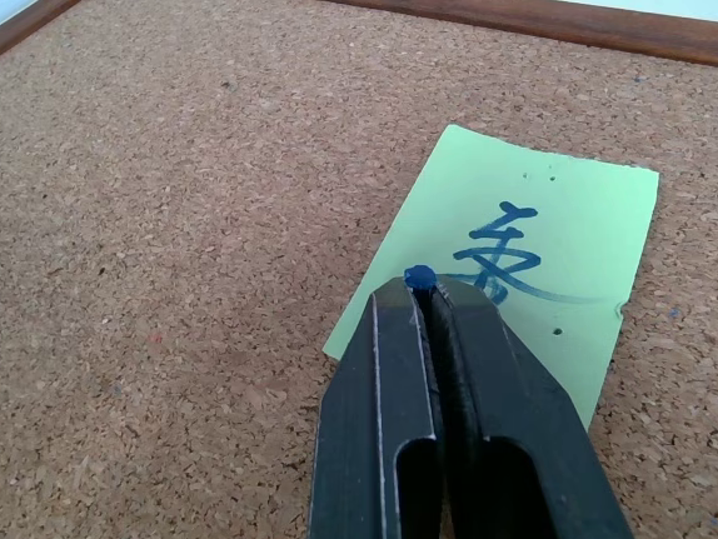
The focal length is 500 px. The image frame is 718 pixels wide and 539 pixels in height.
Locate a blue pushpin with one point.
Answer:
(419, 275)

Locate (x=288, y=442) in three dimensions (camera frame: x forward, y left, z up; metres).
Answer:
(0.091, 0.013, -0.032)

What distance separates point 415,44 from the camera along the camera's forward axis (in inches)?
6.20

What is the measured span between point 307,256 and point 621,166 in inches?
3.03

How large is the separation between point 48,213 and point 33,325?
3.9cm

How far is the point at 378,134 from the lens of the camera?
0.446ft

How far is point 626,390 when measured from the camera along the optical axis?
0.287 ft

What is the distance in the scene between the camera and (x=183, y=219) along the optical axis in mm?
128

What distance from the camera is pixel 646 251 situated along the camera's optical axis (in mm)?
103

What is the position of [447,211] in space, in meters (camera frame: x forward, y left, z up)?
(0.115, -0.021, 0.013)

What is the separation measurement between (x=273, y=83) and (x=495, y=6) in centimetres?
7.7

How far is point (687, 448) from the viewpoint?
8.1cm

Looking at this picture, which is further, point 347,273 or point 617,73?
point 617,73

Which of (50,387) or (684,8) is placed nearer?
(50,387)

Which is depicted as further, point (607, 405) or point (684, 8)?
point (684, 8)

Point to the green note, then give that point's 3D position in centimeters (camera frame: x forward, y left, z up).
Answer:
[549,259], at (10.4, -4.0, 0.2)

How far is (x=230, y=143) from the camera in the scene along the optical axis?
0.470ft

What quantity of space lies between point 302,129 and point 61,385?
90 mm

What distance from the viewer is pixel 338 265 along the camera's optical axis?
0.369 feet
